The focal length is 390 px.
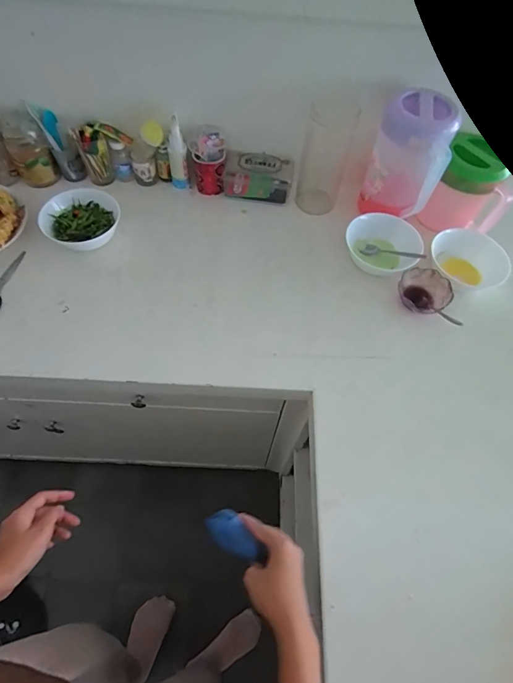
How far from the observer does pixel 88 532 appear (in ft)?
3.958

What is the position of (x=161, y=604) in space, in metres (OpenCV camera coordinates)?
(-0.273, 0.751, 1.115)

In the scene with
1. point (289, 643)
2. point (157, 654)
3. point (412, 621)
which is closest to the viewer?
point (289, 643)

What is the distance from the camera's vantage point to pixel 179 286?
0.730m

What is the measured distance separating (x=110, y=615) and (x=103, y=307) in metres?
0.946

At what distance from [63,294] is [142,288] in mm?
140

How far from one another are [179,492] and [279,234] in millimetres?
884

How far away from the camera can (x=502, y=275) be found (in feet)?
2.491

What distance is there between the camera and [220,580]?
115.3cm

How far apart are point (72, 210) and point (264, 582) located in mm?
743

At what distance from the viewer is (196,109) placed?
101.6cm

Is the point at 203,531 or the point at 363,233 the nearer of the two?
the point at 363,233

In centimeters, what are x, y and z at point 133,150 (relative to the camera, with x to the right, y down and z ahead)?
(-26.4, -41.0, 83.7)

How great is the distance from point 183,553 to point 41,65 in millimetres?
1299

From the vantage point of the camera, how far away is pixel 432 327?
69.8 cm

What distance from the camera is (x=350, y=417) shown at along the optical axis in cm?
69.9

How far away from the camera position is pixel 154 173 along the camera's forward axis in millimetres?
867

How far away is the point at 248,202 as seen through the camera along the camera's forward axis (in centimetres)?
87.2

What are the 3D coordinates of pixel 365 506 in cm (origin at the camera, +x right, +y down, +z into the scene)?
(19.4, 29.3, 69.5)

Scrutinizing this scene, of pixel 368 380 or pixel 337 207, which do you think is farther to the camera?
pixel 337 207

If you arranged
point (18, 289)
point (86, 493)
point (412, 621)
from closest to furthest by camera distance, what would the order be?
point (412, 621)
point (18, 289)
point (86, 493)

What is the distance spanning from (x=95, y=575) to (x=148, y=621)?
207mm

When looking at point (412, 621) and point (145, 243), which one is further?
point (145, 243)
